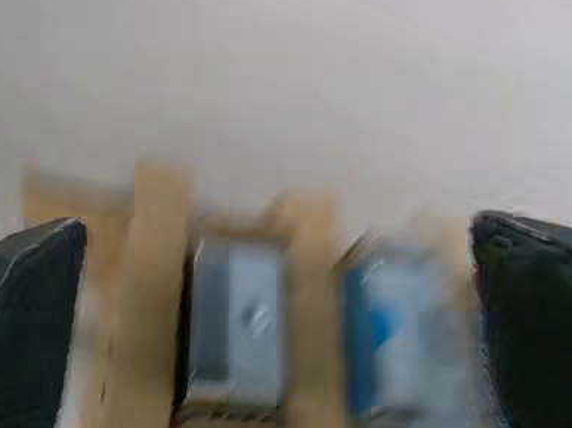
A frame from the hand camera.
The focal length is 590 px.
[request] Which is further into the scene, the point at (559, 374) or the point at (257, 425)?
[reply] point at (257, 425)
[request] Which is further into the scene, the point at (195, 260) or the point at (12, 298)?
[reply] point at (195, 260)
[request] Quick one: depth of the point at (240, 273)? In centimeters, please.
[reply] 14.8
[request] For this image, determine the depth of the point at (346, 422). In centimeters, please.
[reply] 14.8
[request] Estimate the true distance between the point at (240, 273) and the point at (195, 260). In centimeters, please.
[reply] 1.2
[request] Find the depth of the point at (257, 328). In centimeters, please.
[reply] 14.3
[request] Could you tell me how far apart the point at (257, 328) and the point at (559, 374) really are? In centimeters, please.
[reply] 7.8
